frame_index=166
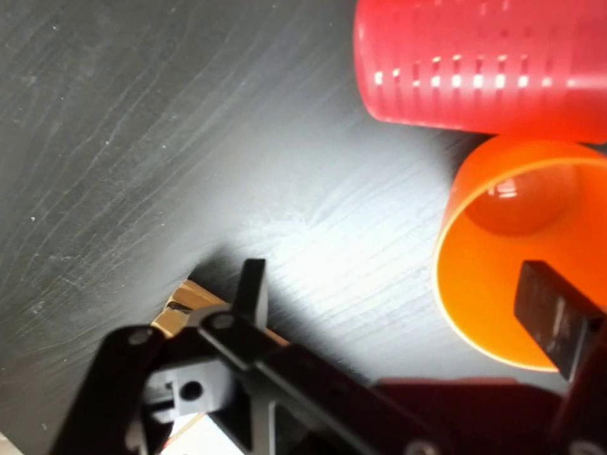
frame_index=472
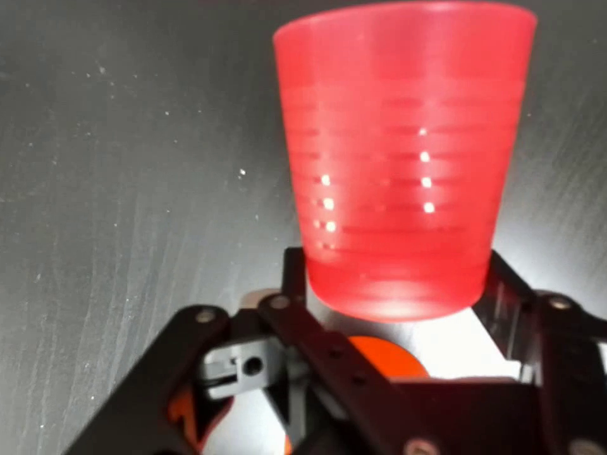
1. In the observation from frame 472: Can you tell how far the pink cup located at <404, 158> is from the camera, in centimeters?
11.2 centimeters.
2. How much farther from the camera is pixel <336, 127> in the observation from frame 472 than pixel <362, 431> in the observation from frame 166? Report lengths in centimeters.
4.3 centimeters.
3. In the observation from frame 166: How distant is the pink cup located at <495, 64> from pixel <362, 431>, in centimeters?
12.3 centimeters.
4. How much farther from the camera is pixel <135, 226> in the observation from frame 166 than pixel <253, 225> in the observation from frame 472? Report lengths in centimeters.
6.5 centimeters.
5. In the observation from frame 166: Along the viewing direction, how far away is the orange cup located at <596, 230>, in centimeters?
19.2 centimeters.
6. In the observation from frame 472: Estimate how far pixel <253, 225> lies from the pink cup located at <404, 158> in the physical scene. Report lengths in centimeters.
12.4 centimeters.
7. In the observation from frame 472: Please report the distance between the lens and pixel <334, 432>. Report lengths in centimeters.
8.2 centimeters.
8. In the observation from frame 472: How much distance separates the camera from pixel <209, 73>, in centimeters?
21.4 centimeters.
